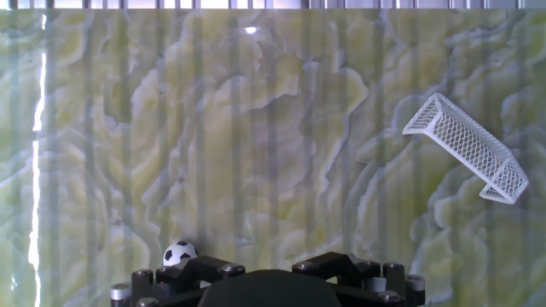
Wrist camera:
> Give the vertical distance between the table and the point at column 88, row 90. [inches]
0.0 inches
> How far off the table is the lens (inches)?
16.7 inches
